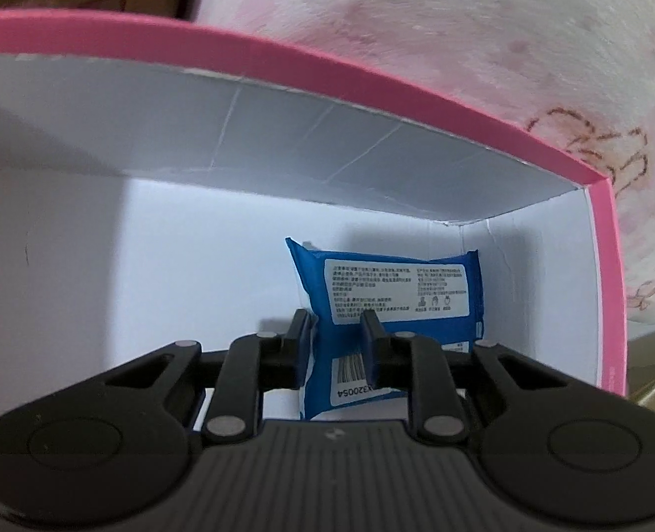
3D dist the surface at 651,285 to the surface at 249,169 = 36 cm
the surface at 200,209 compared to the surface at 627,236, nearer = the surface at 200,209
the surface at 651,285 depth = 25 cm
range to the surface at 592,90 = 11 cm
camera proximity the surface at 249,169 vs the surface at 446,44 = the surface at 446,44
